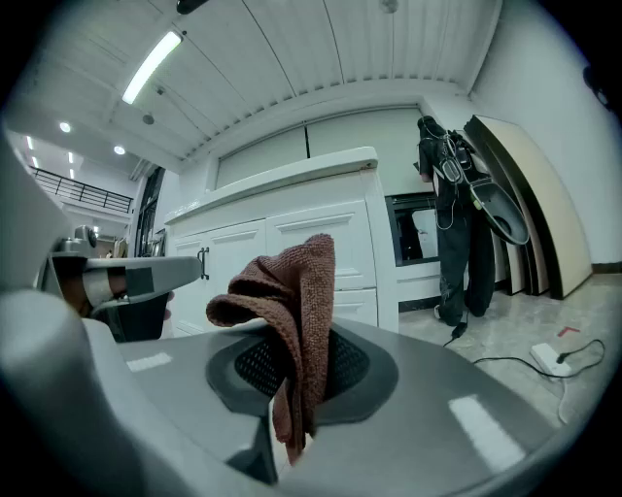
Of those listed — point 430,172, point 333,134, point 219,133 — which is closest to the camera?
point 430,172

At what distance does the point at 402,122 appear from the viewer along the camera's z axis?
4.839 ft

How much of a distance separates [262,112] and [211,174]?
4.647ft

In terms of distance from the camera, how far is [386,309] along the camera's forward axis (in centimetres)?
31.8

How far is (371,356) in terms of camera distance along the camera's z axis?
0.173 ft

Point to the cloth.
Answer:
[289, 312]

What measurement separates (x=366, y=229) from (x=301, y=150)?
1991 millimetres

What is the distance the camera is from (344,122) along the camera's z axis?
5.653 ft

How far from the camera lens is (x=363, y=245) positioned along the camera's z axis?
1.150 ft

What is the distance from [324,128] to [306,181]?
6.703 feet

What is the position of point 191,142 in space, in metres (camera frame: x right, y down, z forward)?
(-2.400, -2.046, 2.108)

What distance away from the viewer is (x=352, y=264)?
35.4 cm

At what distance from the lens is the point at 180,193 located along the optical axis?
241.3 cm

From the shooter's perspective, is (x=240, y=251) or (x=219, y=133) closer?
(x=240, y=251)

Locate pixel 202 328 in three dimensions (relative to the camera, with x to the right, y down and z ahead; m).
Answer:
(-0.447, 0.352, 0.473)

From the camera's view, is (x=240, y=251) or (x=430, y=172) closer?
(x=240, y=251)

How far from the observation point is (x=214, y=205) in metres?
0.501

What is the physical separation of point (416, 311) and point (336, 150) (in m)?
1.989
